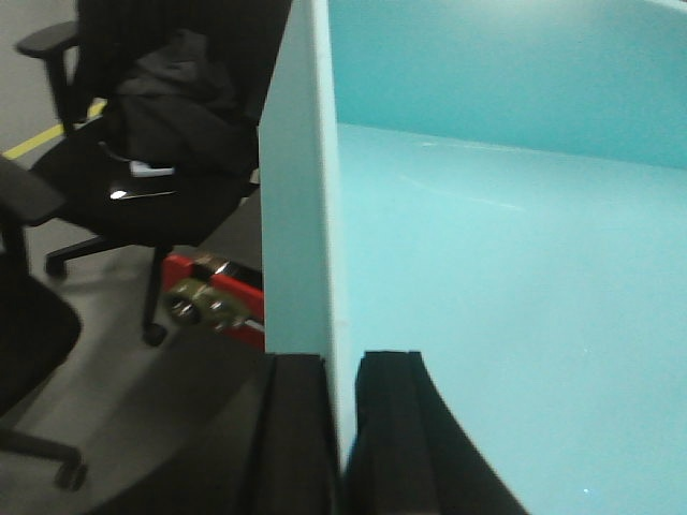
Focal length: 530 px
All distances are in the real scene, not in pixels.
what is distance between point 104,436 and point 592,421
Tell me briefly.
The straight-line distance between point 104,436 and point 592,421 is 135.5 cm.
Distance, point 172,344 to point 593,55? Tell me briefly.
Point 172,344 and point 593,55 are 150.1 cm apart.
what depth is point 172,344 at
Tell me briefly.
Point 172,344 lies at roughly 155.5 cm from the camera.
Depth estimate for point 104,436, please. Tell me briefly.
The range from the camera to point 104,436 is 133.0 cm.
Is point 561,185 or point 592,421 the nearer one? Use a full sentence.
The nearer to the camera, of point 561,185 and point 592,421, is point 592,421.
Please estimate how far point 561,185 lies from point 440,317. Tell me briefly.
Going straight from point 561,185 to point 440,317 covers 10.6 cm.
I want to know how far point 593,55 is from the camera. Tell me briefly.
The distance between the lens and point 593,55 is 22.4 cm.
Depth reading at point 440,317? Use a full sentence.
In this image, the depth of point 440,317 is roughly 22.9 cm.
